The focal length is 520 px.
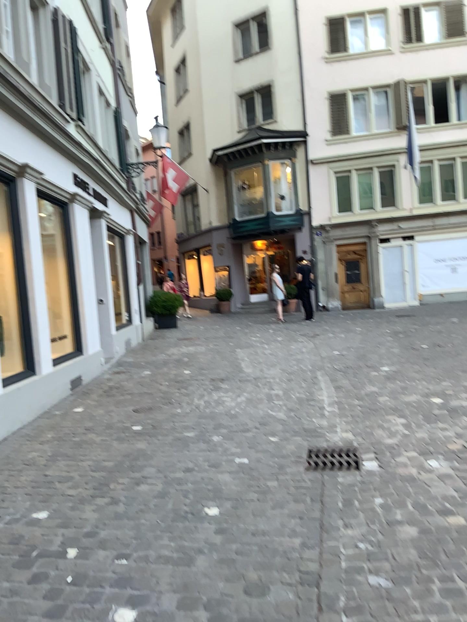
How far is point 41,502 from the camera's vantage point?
10.4ft

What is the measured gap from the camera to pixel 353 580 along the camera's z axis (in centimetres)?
218

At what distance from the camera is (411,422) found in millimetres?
4293

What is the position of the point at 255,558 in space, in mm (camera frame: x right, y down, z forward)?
(106, 1184, 2408)

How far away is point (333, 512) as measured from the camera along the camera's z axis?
2836mm

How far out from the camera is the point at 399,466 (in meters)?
3.43

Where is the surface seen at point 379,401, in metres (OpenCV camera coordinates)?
(1.41, 0.93, 4.98)

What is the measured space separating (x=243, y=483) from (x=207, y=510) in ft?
1.47

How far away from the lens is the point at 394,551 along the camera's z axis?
7.82ft

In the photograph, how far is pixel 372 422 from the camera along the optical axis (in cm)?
442

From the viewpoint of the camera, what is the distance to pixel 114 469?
3.70 meters

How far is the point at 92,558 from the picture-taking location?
2.47 meters

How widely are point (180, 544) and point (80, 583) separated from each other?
19.8 inches

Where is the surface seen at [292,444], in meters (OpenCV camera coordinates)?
(0.47, 1.10, 4.07)
